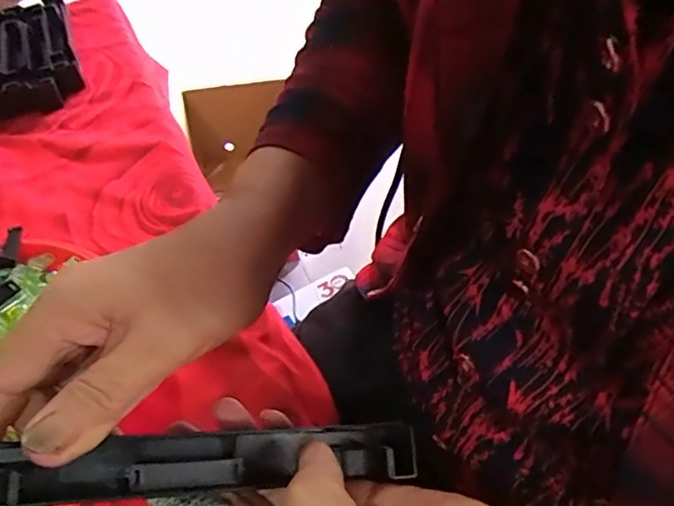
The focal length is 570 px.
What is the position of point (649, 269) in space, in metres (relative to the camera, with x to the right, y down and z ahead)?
(0.101, 0.006, 0.186)

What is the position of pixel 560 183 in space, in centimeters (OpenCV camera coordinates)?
(8.3, -2.6, 21.6)

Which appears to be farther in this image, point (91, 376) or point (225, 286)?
point (225, 286)

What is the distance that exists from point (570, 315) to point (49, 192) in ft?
1.471

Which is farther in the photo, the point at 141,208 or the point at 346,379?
the point at 141,208

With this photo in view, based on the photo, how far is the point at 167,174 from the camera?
1.665 feet

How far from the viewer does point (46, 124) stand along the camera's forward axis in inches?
22.53

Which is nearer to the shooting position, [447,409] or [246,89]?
[447,409]

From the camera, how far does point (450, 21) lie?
0.616ft

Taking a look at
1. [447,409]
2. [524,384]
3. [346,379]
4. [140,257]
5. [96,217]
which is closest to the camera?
[140,257]

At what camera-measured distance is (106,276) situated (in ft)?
0.707

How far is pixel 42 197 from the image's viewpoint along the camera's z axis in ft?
1.625

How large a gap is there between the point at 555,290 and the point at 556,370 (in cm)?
4.9

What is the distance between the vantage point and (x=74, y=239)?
459 millimetres

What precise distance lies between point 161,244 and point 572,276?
163 mm

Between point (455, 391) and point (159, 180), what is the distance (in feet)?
1.049

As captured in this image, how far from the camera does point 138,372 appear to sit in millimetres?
210

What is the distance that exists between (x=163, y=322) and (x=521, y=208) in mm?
149

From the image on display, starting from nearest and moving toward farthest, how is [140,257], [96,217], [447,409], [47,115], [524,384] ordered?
[140,257] < [524,384] < [447,409] < [96,217] < [47,115]

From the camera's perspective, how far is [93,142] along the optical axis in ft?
1.784

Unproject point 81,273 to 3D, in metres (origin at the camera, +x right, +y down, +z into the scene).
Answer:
(-0.098, 0.008, 0.216)

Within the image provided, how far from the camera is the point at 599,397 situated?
0.797 feet

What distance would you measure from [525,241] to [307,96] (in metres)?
0.144
